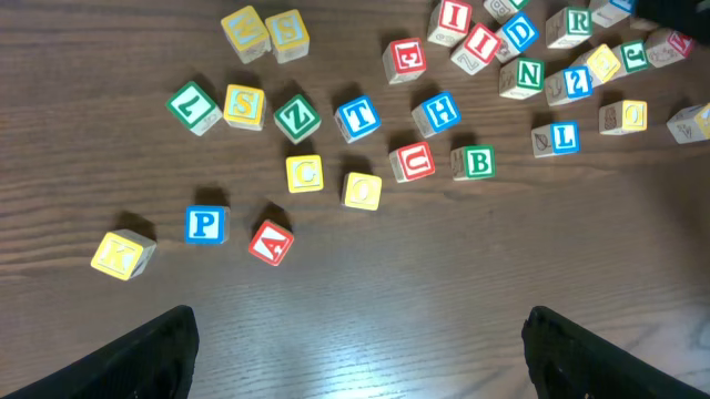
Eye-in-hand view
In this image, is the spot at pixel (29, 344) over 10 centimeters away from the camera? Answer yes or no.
yes
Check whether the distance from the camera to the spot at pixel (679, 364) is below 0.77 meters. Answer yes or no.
yes
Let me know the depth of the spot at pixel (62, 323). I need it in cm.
30.5 centimeters
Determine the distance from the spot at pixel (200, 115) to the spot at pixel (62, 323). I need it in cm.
21.4 centimeters
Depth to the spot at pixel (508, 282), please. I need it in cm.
37.7 centimeters
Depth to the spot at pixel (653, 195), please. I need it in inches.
16.1 inches
